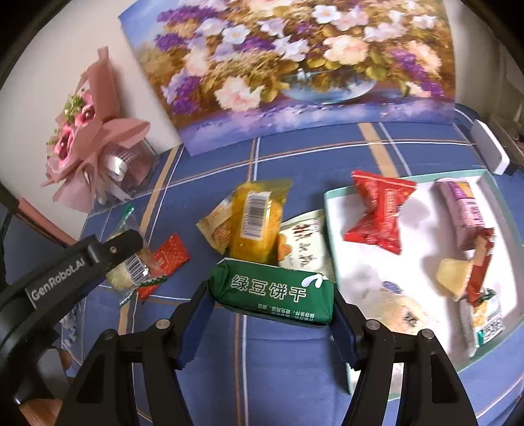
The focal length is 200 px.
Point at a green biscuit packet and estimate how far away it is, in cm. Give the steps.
Pixel: (271, 291)
Edges: (267, 315), (275, 266)
Span in the image = sqrt((275 - 267)**2 + (315 - 266)**2) = 50 px
Physical span ~ 2.5 cm
Distance from the camera = focal length * physical span / span in the image = 200 * 2.5 / 50 = 10.0 cm
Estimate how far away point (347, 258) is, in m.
0.209
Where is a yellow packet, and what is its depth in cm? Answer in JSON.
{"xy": [255, 219], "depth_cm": 20.4}
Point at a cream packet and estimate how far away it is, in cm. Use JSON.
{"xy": [302, 242], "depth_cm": 21.7}
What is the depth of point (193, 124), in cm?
34.2
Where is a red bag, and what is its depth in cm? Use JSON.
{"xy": [376, 216], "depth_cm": 17.3}
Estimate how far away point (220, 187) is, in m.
0.326
